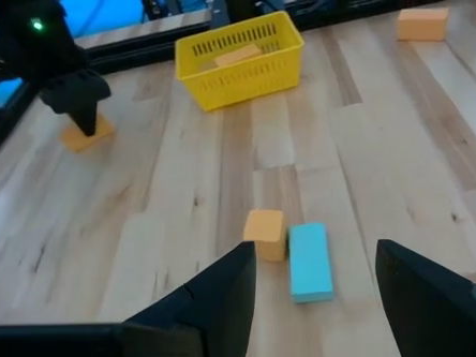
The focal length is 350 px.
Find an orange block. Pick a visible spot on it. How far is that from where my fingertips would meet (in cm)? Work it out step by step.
Where the fingertips would meet: pixel (315, 257), depth ~ 11.0 cm
Orange block: pixel (421, 23), depth ~ 44.9 cm
Ahead = object depth - fingertip depth = 44.9 - 11.0 = 33.9 cm
Right of the fingertips ~ 17.0 cm
Down from the fingertips ~ -24.5 cm
Total distance = sqrt(ahead**2 + right**2 + down**2) = sqrt(33.9**2 + 17.0**2 + (-24.5)**2) = 45.1 cm
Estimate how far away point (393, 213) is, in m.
0.292
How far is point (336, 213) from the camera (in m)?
0.303
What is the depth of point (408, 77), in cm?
41.4
